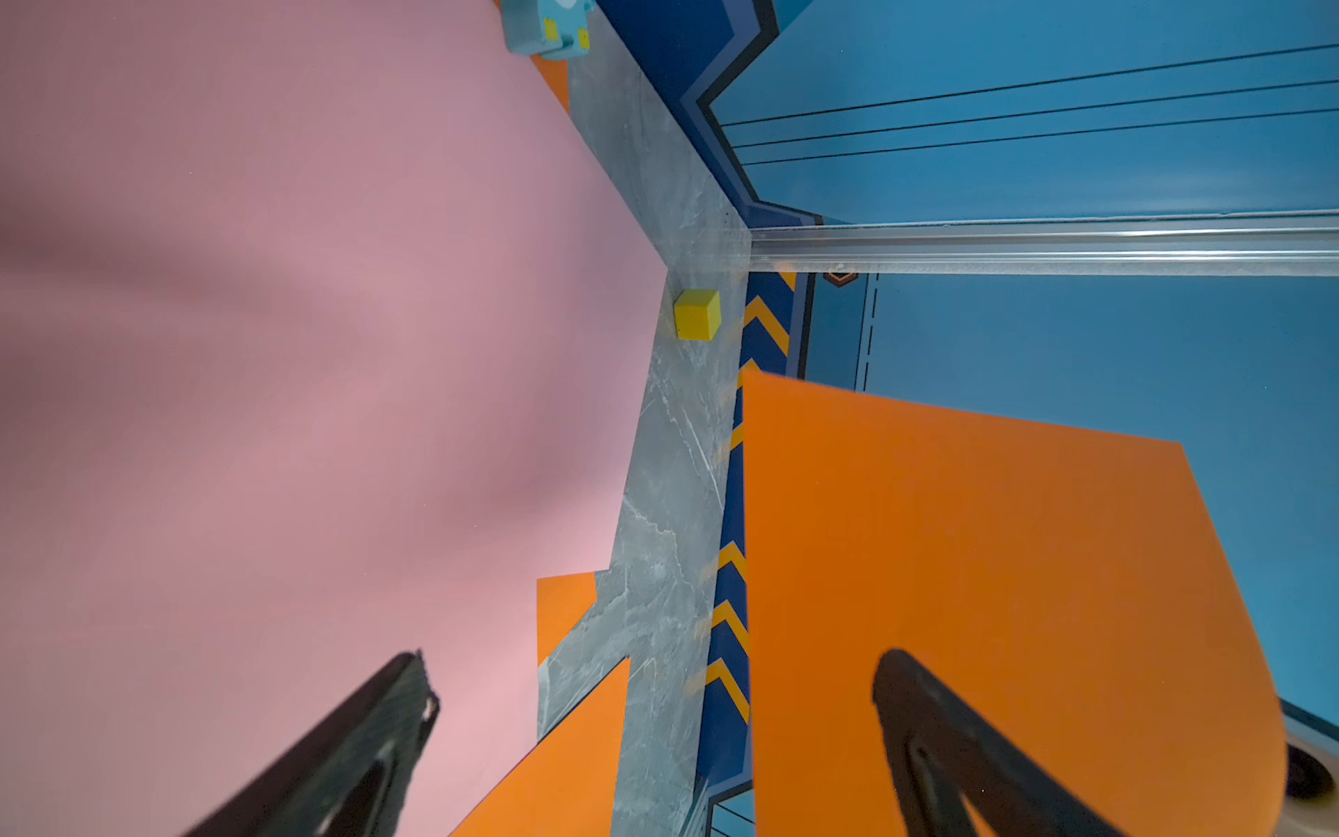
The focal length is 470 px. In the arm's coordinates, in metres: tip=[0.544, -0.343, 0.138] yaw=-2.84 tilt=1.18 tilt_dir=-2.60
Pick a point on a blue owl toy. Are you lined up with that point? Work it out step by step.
Blue owl toy: pixel (560, 30)
Where the gripper would land if it went straight down: (302, 556)
Error right in the image ≈ 0.114 m
Error up in the image ≈ 0.167 m
Image right, in the arm's axes = (cos(yaw), sin(yaw)) = (cos(-2.84), sin(-2.84)) = (-0.955, -0.297)
Image up, in the arm's axes = (-sin(yaw), cos(yaw)) = (0.297, -0.955)
Move = error right × image right + error up × image up = 0.114 × (-0.955, -0.297) + 0.167 × (0.297, -0.955) = (-0.059, -0.193) m
Target = tip + move = (0.544, -0.343) + (-0.059, -0.193) = (0.485, -0.536) m
Length of the move = √((-0.059)² + (-0.193)²) = 0.202 m
Lined up (within 0.02 m)? 0.202 ≥ 0.02, so no
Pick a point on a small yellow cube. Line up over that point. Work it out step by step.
Small yellow cube: pixel (699, 303)
Where the gripper would land if it went straight down: (302, 556)
Error right in the image ≈ 0.289 m
Error up in the image ≈ 0.059 m
Image right, in the arm's axes = (cos(yaw), sin(yaw)) = (cos(-2.84), sin(-2.84)) = (-0.955, -0.297)
Image up, in the arm's axes = (-sin(yaw), cos(yaw)) = (0.297, -0.955)
Move = error right × image right + error up × image up = 0.289 × (-0.955, -0.297) + 0.059 × (0.297, -0.955) = (-0.258, -0.142) m
Target = tip + move = (0.544, -0.343) + (-0.258, -0.142) = (0.286, -0.485) m
Length of the move = √((-0.258)² + (-0.142)²) = 0.294 m
Lined up already (within 0.02 m)? 0.294 ≥ 0.02, so no
